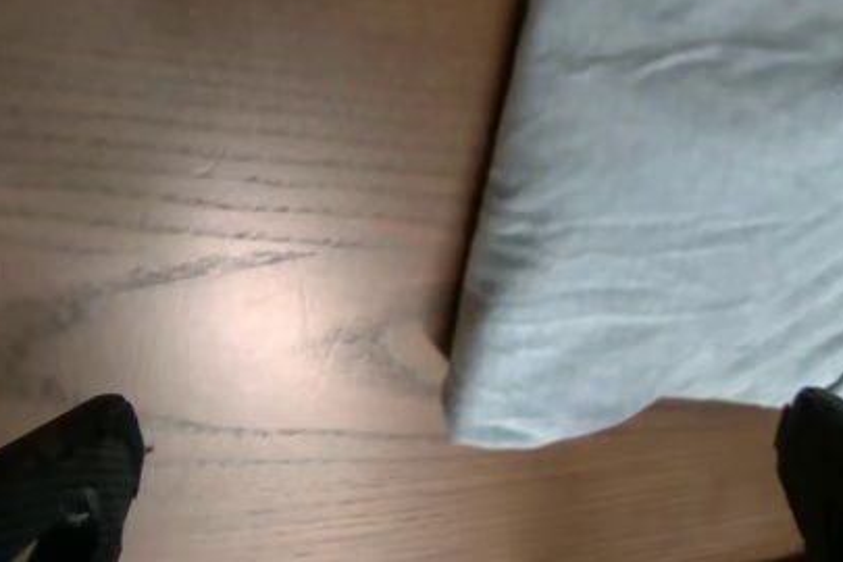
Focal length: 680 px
how far in front of the tool tip is the garment at (810, 155), along the approach
Use cm. Answer in a sentence. Looking down the gripper's axis, the fingertips are behind the garment at (810, 155) by 14.7 centimeters.
How far do the fingertips need to slide left or right to match up with the garment at (810, 155), in cm? Answer in a sentence. To line the gripper up with the garment at (810, 155), it needs to move 12.3 centimeters right.
